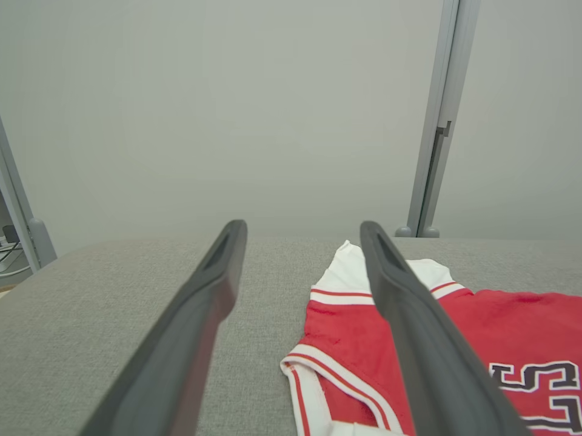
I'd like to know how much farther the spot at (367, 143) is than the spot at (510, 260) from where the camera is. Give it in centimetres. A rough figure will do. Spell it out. twenty-nine centimetres
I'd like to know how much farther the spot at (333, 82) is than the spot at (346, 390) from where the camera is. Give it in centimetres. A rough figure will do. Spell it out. forty centimetres
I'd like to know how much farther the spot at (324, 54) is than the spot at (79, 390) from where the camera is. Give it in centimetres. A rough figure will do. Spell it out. thirty-six centimetres
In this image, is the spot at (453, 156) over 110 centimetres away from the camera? no
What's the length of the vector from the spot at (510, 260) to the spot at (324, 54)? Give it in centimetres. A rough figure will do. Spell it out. fifty centimetres
